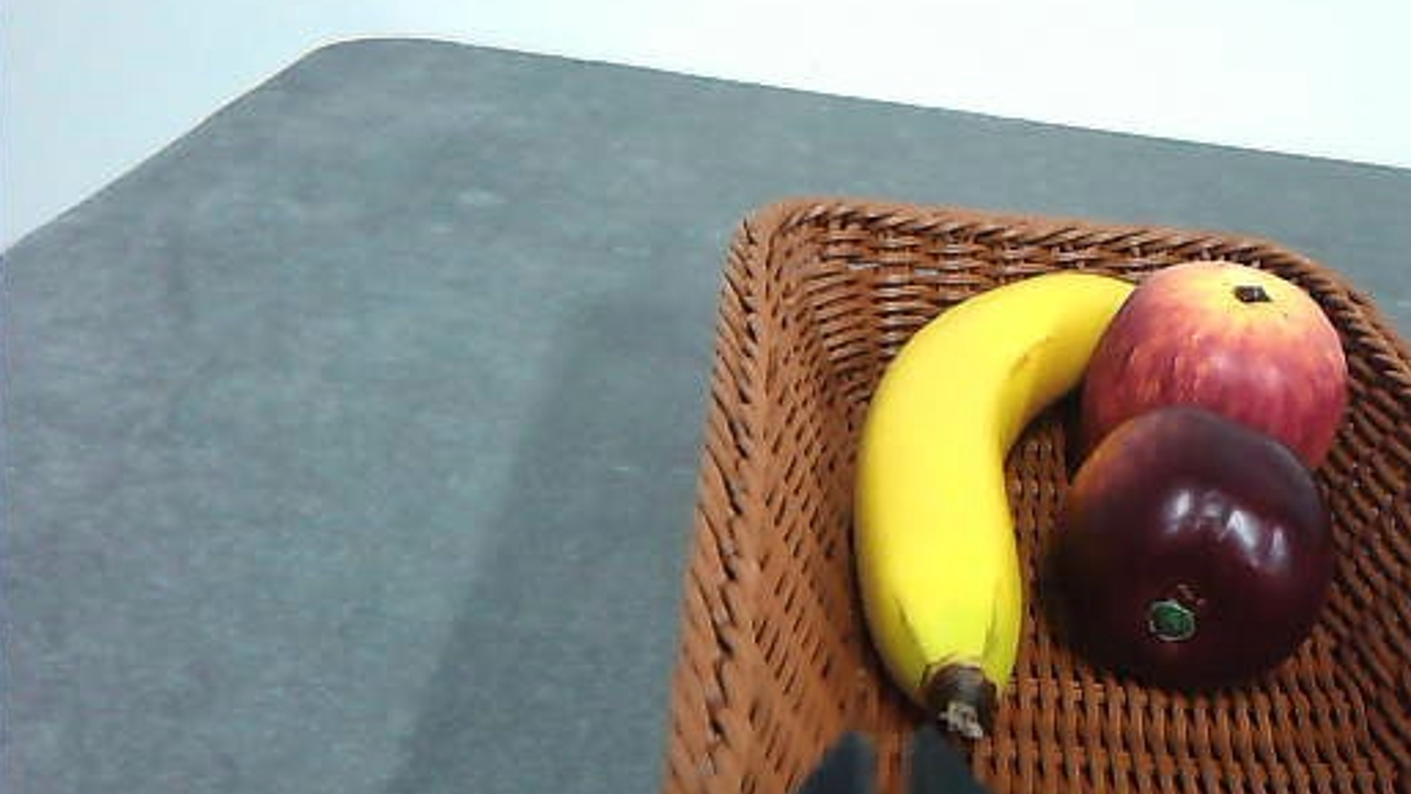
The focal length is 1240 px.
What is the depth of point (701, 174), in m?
0.57
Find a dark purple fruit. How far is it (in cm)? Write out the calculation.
Position in the image: (1195, 537)
Endpoints: (1148, 680), (1239, 424)
Size in the image = √((1239 - 1148)² + (680 - 424)²) = 272 px
Actual size ≈ 6.3 cm
Distance = focal length × actual size / size in the image = 1240 × 6.3 / 272 = 28.7 cm
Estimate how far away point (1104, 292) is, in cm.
37.5
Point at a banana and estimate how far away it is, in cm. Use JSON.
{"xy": [934, 534], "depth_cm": 27.6}
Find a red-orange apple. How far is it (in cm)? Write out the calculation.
Position in the image: (1220, 336)
Endpoints: (1092, 355), (1345, 367)
Size in the image = √((1345 - 1092)² + (367 - 355)²) = 253 px
Actual size ≈ 6.7 cm
Distance = focal length × actual size / size in the image = 1240 × 6.7 / 253 = 32.8 cm
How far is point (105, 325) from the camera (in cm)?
39.2
